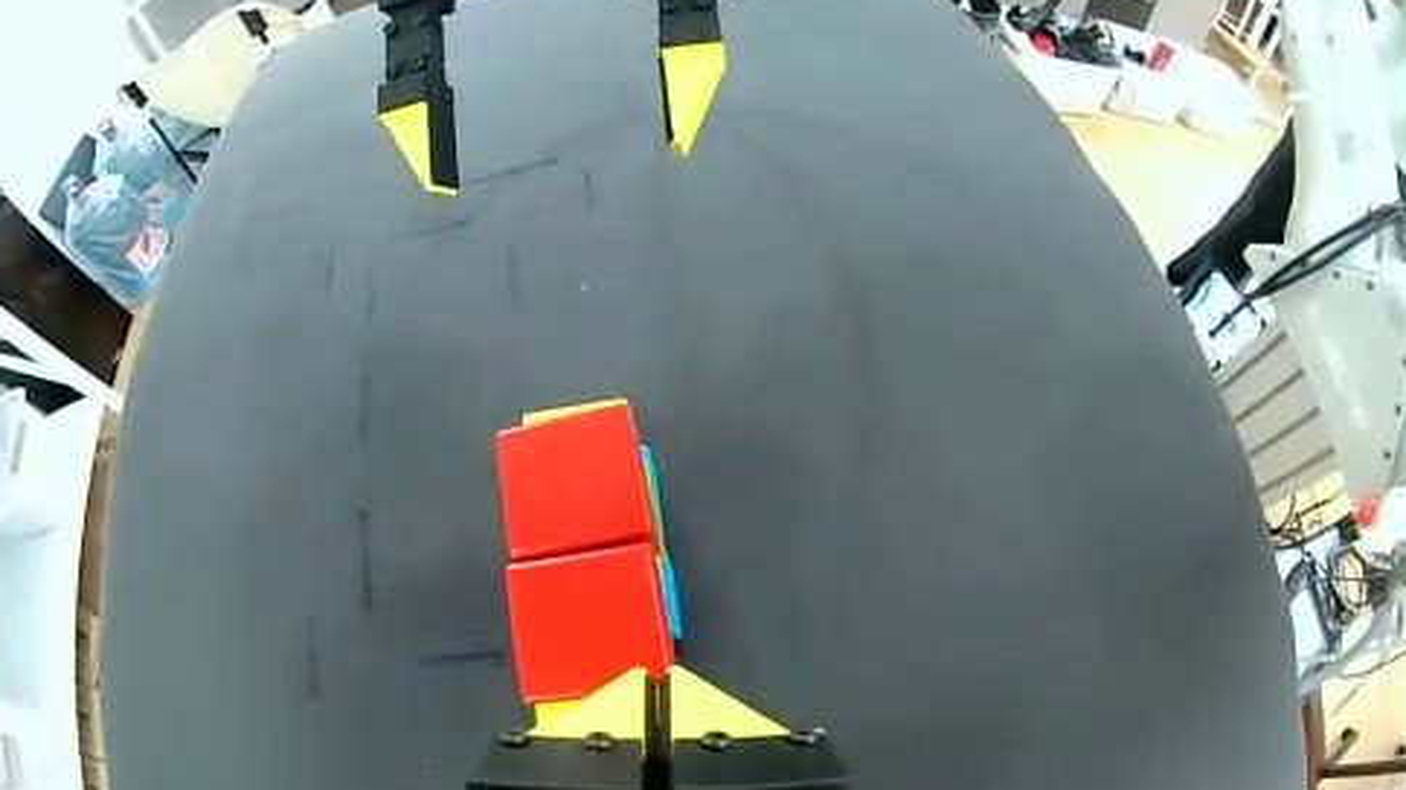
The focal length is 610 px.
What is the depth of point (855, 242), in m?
0.293
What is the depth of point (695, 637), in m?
0.227
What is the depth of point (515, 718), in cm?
22.0
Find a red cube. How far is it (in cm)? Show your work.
Location: (585, 611)
Edges: (513, 637), (665, 611)
Apparent size = sqrt((665 - 513)**2 + (637 - 611)**2) = 154 px
Actual size ~ 3.1 cm
Distance = focal length * actual size / apparent size = 610 * 3.1 / 154 = 12.3 cm
